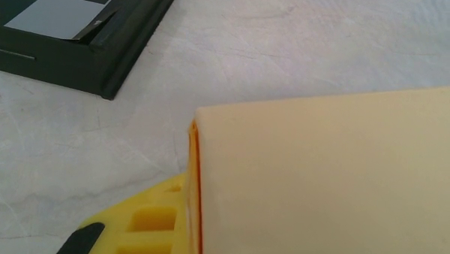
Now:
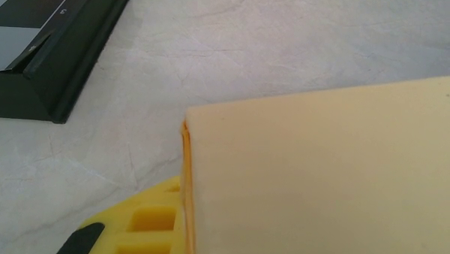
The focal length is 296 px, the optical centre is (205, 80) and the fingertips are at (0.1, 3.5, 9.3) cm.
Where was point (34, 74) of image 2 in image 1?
[99, 48]
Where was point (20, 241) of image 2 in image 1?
[66, 205]
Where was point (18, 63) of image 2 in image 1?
[85, 35]
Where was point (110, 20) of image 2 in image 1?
[162, 7]
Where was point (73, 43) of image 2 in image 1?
[131, 23]
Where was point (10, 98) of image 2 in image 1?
[68, 66]
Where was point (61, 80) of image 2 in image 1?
[116, 57]
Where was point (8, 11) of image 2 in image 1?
out of view
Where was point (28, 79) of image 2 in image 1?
[92, 51]
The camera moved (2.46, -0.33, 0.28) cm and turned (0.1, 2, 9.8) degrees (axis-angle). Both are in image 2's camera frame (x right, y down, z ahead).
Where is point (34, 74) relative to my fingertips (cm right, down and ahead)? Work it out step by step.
Match in image 1: (99, 48)
Lens distortion: small
Corrected for the turn = (99, 48) rotated by (-0.1, -2, -9.8) degrees = (83, 68)
Parallax in x = 83 − 34 = 49 px
Pixels from centre = 83 − 205 = -122 px
Depth = (focal length × move right − pixels from centre × move ahead) ÷ parallax = (296 × 2.46 − (-122) × 0.28) ÷ 49 = (728.16 − (-34.16)) ÷ 49 = 762.32 ÷ 49 = 15.6 cm
Right of the camera ≈ -9.2 cm
Down from the camera ≈ -0.3 cm
From the fingertips = (right, down, depth) − fingertips = (-9.2, -0.3, 15.6) − (0.1, 3.5, 9.3) = (-9.3, -3.8, 6.3) cm
Between the fingers? no
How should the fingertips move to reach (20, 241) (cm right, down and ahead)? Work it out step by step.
Match in image 1: (66, 205)
Lens distortion: small
Corrected for the turn = (66, 205) rotated by (-0.1, -2, -9.8) degrees = (77, 231)
Parallax in x = 77 − 20 = 57 px
Pixels from centre = 77 − 205 = -128 px
Depth = (focal length × move right − pixels from centre × move ahead) ÷ parallax = (296 × 2.46 − (-128) × 0.28) ÷ 57 = (728.16 − (-35.84)) ÷ 57 = 764 ÷ 57 = 13.4 cm
Right of the camera ≈ -8.5 cm
Down from the camera ≈ 7.4 cm
From the fingertips = (right, down, depth) − fingertips = (-8.5, 7.4, 13.4) − (0.1, 3.5, 9.3) = (-8.6, 3.9, 4.1) cm
Between the fingers? no
